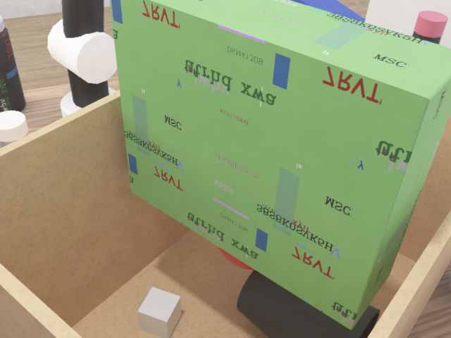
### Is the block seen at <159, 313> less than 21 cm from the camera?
no

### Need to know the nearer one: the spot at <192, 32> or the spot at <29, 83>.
spot at <192, 32>

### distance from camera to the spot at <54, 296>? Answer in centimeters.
42.8

